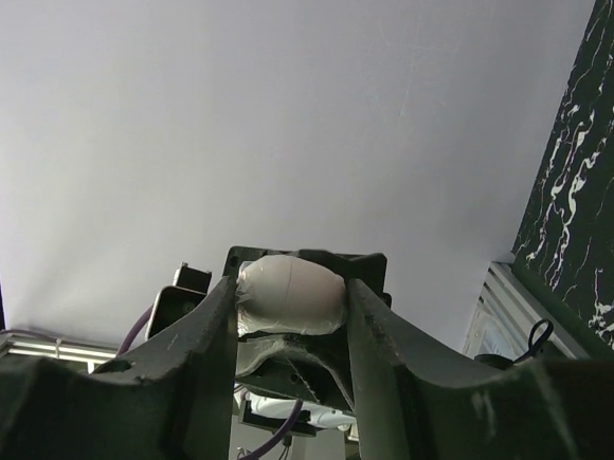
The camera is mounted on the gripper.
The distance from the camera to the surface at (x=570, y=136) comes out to 0.56 metres.
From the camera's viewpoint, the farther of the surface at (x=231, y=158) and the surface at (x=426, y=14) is the surface at (x=231, y=158).
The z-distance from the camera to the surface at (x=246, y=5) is 0.60 metres.
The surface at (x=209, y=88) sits 0.65 metres from the camera.
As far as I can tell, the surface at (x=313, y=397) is 0.21 metres from the camera.
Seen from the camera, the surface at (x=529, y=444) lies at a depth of 0.03 metres.
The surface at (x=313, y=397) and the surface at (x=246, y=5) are 0.58 metres apart.
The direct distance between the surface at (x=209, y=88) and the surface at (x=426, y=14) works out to 0.34 metres.
